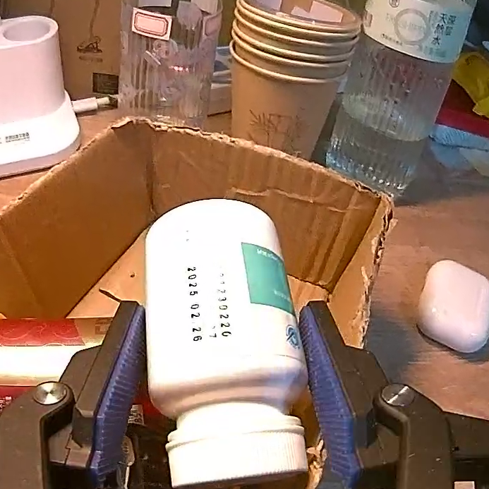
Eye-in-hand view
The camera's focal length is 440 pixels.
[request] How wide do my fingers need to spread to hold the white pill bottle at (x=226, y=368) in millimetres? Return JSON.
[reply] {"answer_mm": 37}
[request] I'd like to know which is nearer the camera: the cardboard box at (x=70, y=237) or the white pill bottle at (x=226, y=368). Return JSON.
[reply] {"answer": "white pill bottle"}
